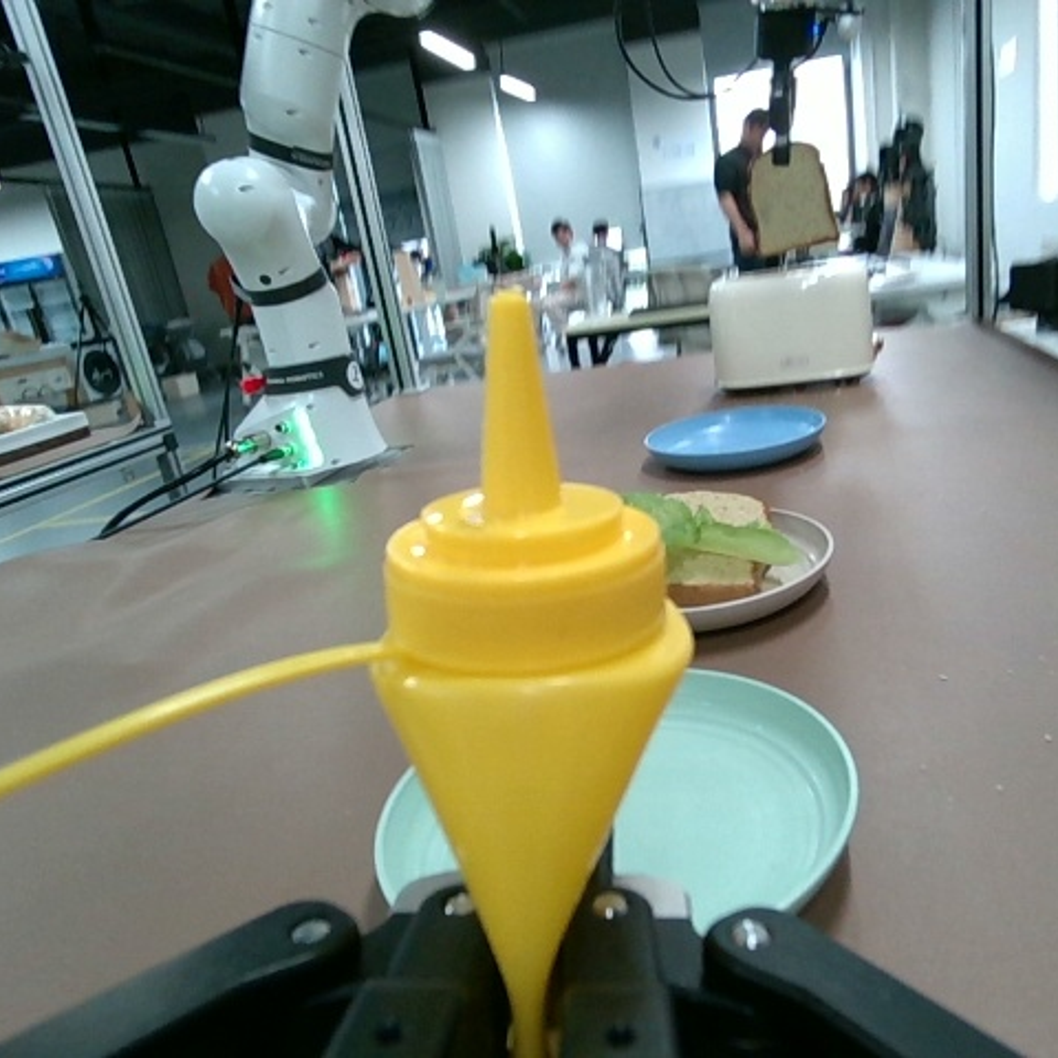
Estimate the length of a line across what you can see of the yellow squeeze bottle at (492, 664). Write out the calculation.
Physical size: about 3.7 cm
Opposite edges: (388, 626), (654, 724)
Size in the image = sqrt((654 - 388)^2 + (724 - 626)^2) = 283 px
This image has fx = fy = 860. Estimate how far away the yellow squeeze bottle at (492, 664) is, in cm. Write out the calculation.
Depth = focal length * physical size / size in the image = 860 * 3.7 / 283 = 11.2 cm
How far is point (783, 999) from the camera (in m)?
0.10
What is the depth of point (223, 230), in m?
1.00
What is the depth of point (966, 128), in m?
1.45
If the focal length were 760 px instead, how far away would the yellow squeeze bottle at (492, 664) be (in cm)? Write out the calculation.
Depth = focal length * physical size / size in the image = 760 * 3.7 / 283 = 9.9 cm
